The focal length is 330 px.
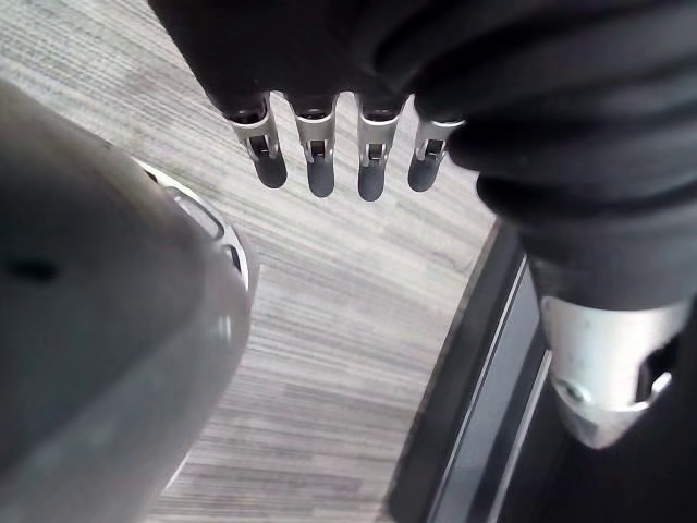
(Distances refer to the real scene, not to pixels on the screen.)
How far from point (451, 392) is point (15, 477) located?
0.715 m

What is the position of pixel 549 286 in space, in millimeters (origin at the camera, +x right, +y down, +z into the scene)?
(45, 3, 78)

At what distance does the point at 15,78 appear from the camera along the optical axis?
1.345 feet

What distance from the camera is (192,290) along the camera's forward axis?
0.555 ft

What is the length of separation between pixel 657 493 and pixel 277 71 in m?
0.891

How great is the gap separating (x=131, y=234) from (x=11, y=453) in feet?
0.273

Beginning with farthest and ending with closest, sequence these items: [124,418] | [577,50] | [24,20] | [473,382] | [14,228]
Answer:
[473,382] → [24,20] → [124,418] → [14,228] → [577,50]

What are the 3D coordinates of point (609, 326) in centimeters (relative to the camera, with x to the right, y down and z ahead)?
(5.6, 1.2, 7.5)

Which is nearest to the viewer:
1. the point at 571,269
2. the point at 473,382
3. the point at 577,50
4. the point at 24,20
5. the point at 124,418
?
the point at 577,50

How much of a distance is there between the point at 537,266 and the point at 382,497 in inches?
33.52

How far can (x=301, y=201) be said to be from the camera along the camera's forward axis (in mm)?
592

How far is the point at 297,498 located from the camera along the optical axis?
2.201 ft

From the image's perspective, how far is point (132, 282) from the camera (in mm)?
133

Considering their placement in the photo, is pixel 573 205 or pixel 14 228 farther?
pixel 14 228

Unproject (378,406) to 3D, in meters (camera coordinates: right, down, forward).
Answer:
(0.043, 0.294, 0.718)

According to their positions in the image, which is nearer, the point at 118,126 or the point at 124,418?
the point at 124,418

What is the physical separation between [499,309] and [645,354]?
0.629 metres

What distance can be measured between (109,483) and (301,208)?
50.4 cm

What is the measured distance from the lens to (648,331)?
73mm

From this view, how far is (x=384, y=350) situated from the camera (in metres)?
0.705

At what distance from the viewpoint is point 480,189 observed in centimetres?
7.9

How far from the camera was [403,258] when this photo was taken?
692mm
